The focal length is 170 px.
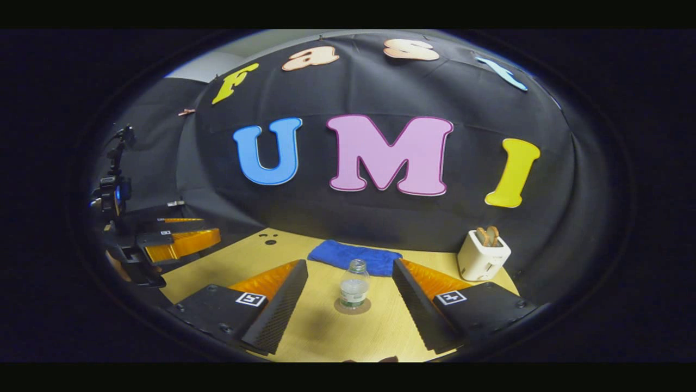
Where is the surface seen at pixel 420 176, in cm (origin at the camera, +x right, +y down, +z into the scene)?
(21.9, -11.3, 46.2)

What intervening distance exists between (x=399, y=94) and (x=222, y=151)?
732mm

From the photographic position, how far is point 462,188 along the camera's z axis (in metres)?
0.43

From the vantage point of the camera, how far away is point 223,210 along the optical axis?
610 millimetres

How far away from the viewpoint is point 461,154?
37.8 centimetres

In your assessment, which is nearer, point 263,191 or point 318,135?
point 318,135

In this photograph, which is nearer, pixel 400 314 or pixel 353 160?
pixel 400 314

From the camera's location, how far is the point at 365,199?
1.848 ft

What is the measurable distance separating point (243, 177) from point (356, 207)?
0.52 metres

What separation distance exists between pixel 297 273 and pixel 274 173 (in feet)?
1.93

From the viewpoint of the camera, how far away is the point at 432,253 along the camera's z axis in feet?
2.00

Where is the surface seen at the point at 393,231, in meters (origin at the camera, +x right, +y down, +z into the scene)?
(0.172, 0.094, 0.605)

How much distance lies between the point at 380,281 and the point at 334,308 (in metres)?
0.18

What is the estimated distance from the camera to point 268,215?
0.72 m

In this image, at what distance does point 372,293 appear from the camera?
0.42 meters

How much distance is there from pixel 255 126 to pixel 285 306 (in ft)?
2.38

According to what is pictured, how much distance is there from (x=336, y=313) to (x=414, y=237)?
0.42m

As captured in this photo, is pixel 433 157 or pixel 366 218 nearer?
pixel 433 157

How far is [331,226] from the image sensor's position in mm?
668

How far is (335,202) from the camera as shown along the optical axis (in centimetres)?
60.1

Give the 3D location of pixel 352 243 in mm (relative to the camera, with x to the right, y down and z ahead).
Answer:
(18, 163, 692)
